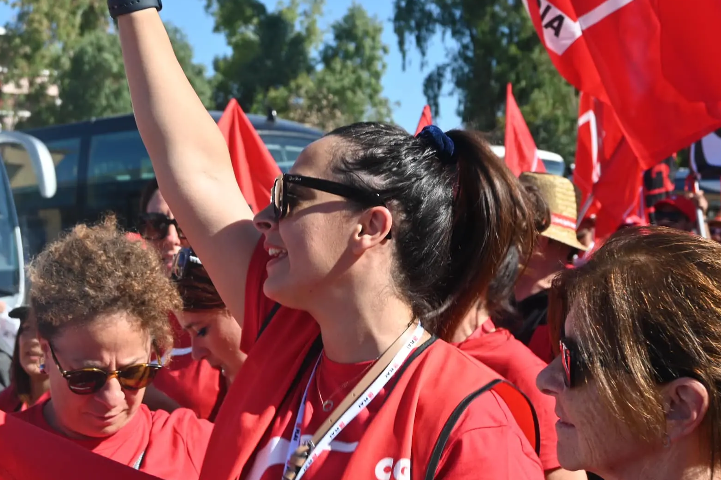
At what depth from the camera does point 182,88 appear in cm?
224

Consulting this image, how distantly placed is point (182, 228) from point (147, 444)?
0.66 meters

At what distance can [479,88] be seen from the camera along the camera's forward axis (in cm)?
2443

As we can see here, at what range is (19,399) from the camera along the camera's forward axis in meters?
3.29

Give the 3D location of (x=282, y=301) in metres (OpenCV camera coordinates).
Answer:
(-0.15, 0.12, 1.96)

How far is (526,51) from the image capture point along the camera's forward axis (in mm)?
23722

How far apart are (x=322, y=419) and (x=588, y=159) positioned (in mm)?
5647

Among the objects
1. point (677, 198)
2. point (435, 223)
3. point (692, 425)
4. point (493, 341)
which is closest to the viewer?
point (692, 425)

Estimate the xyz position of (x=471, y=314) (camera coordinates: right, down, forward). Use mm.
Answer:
(351, 234, 3167)

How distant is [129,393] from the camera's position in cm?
252

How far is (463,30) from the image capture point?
2476 cm

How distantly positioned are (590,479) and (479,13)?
71.2 feet

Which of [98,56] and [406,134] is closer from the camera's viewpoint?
[406,134]

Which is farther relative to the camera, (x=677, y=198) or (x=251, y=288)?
(x=677, y=198)

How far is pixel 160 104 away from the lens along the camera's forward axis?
2.19m

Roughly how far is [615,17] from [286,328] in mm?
2499

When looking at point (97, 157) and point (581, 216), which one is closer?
point (581, 216)

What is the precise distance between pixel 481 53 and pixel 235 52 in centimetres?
1107

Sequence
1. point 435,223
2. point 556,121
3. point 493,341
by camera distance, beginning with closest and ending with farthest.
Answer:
1. point 435,223
2. point 493,341
3. point 556,121

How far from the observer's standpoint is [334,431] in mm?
1840

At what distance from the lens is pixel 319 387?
6.54 ft

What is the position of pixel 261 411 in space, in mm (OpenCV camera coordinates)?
(-188, 326, 1915)

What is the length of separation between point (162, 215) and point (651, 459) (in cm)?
353
